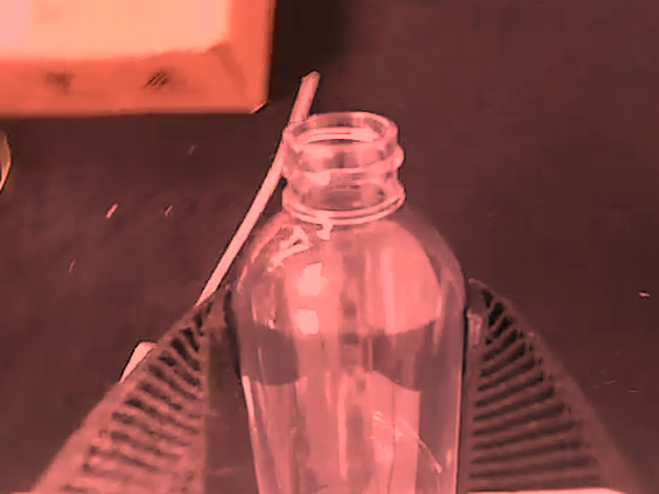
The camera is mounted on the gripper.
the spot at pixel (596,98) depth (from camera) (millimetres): 210
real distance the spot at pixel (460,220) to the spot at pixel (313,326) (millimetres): 109
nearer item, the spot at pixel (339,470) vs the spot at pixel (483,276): spot at pixel (339,470)
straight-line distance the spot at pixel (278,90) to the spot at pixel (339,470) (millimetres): 143
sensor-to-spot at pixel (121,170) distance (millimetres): 228
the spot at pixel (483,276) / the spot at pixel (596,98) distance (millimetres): 71
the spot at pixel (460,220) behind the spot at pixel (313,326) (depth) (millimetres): 97
